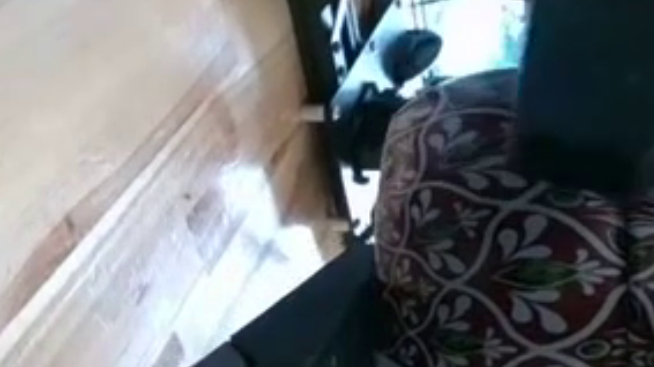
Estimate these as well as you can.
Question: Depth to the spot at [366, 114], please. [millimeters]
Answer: It's roughly 602 millimetres from the lens.

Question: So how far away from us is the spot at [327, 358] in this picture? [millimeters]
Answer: That's 74 millimetres.

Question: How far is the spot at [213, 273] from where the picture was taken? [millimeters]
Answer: 452 millimetres, roughly.

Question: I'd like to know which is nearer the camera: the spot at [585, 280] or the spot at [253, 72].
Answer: the spot at [585, 280]

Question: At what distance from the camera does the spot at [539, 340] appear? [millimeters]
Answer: I'd say 88 millimetres.

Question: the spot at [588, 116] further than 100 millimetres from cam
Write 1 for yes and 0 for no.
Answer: 0

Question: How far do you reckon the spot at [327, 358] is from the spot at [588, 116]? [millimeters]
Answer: Close to 41 millimetres.

